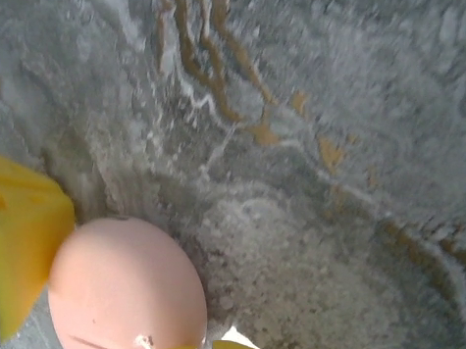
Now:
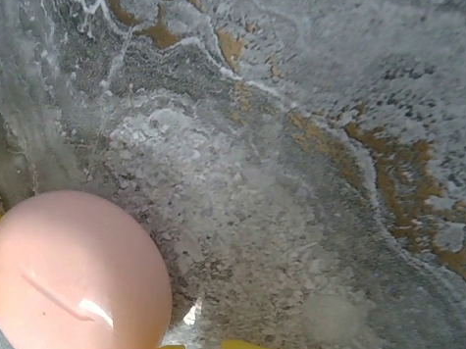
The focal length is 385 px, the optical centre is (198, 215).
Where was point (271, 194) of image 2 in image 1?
[356, 291]
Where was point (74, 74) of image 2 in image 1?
[175, 156]
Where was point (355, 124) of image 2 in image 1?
[450, 240]
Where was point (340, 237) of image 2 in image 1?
[425, 343]
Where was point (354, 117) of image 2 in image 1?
[450, 234]
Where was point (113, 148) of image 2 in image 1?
[205, 225]
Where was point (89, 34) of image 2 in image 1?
[194, 125]
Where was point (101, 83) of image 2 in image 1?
[200, 168]
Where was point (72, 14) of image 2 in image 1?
[180, 105]
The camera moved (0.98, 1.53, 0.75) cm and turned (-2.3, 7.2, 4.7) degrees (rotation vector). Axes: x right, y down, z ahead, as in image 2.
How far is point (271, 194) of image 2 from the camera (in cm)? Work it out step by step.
Match in image 1: (356, 291)
Lens distortion: small
Without the rotation = (356, 291) rotated by (2.3, -7.2, -4.7) degrees = (306, 262)
Shift in y = 262 - 194 = 68 px
Pixels from centre = 262 - 215 = 47 px
Depth = (focal length × move down - pixels from centre × move ahead) / shift = (385 × 1.53 - 47 × 0.75) / 68 = (589.05 - 35.25) / 68 = 553.8 / 68 = 8.1 cm
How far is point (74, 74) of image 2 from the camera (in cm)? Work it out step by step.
Match in image 1: (175, 156)
Lens distortion: small
Without the rotation = (175, 156) rotated by (2.3, -7.2, -4.7) degrees = (120, 143)
Shift in y = 143 - 74 = 69 px
Pixels from centre = 143 - 215 = -72 px
Depth = (focal length × move down - pixels from centre × move ahead) / shift = (385 × 1.53 - (-72) × 0.75) / 69 = (589.05 - (-54)) / 69 = 643.05 / 69 = 9.3 cm
